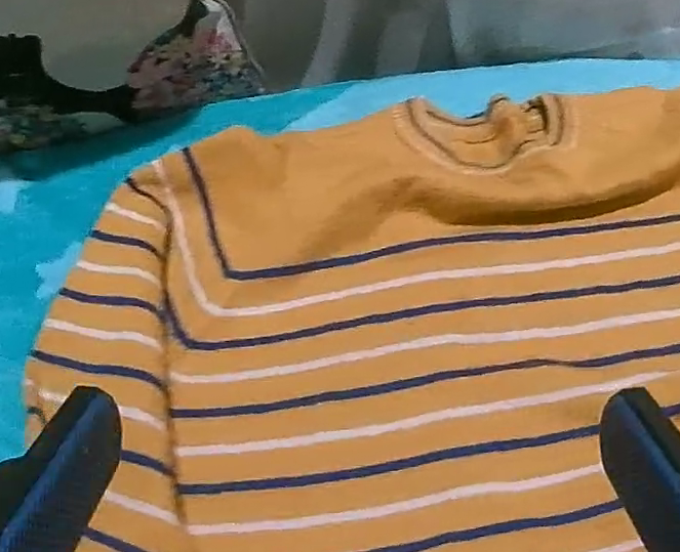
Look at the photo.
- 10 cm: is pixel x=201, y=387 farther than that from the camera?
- yes
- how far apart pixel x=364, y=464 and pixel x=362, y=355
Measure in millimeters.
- 60 mm
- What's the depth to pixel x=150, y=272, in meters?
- 0.347 m
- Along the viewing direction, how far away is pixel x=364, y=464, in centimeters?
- 28.7 cm
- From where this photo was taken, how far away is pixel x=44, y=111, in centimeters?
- 41.7 cm
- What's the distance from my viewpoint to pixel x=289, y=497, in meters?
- 0.281 m
